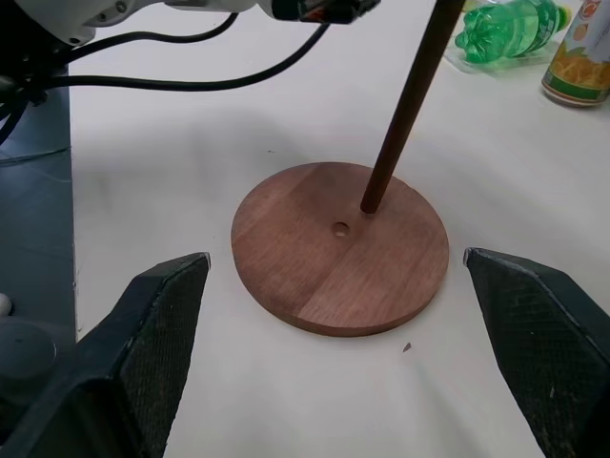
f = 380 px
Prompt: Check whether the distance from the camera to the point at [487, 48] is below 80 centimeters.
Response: yes

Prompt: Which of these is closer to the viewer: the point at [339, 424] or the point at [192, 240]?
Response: That's the point at [339, 424].

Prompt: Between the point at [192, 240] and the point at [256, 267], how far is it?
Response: Straight line: 5.5 centimeters.

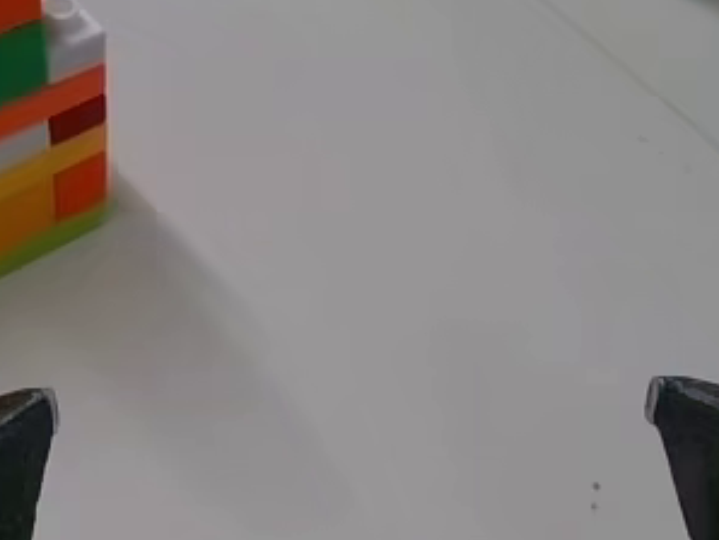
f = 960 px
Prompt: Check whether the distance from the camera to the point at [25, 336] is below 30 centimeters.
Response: yes

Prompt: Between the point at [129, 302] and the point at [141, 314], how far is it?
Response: Straight line: 0.5 centimeters.

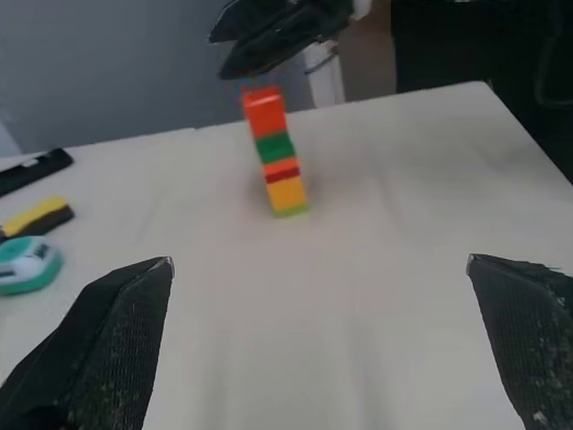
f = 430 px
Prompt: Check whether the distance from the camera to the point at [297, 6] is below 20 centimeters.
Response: no

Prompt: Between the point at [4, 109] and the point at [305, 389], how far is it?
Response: Straight line: 77.7 centimeters.

